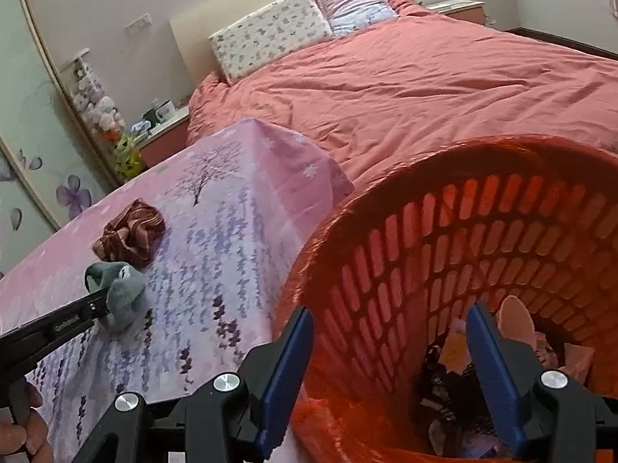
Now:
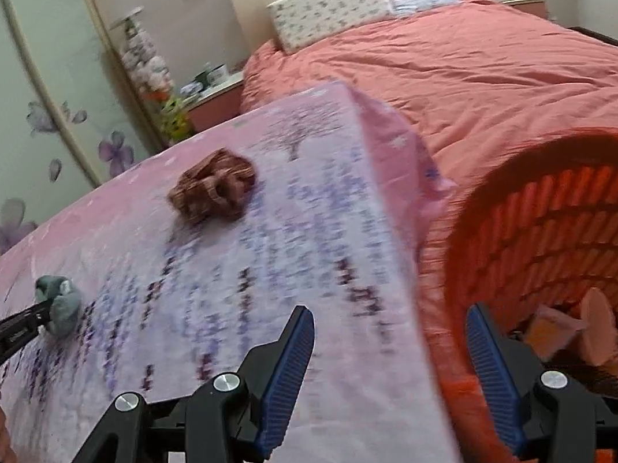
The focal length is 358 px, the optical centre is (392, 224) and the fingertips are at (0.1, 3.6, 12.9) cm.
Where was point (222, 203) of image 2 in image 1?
[133, 251]
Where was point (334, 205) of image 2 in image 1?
[218, 247]
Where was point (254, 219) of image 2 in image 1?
[160, 263]
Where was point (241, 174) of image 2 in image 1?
[148, 224]
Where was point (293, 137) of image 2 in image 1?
[199, 181]
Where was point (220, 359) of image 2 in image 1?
[128, 388]
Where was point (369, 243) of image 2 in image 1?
[240, 280]
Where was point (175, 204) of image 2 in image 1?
[99, 255]
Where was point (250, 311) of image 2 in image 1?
[150, 346]
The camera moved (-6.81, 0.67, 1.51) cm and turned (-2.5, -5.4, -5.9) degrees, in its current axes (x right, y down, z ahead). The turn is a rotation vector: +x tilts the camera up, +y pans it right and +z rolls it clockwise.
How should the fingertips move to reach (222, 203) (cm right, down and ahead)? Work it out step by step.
Match in image 1: (133, 251)
Lens distortion: too large to triangulate
Depth ~ 25.1 cm
Right of the camera ~ -13.0 cm
Down from the camera ~ -1.6 cm
From the fingertips = (right, down, depth) - fingertips = (-13.0, -1.6, 25.1) - (0.1, 3.6, 12.9) = (-13.1, -5.2, 12.2) cm
Between the fingers? no
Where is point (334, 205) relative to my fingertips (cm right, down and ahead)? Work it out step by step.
Match in image 1: (218, 247)
Lens distortion: too large to triangulate
Depth ~ 24.4 cm
Right of the camera = (x - centre x) * depth / focal length = (334 - 392) * 24.4 / 358 = -4.0 cm
Down from the camera = (y - centre y) * depth / focal length = (205 - 224) * 24.4 / 358 = -1.3 cm
From the fingertips = (right, down, depth) - fingertips = (-4.0, -1.3, 24.4) - (0.1, 3.6, 12.9) = (-4.1, -4.9, 11.5) cm
Between the fingers? no
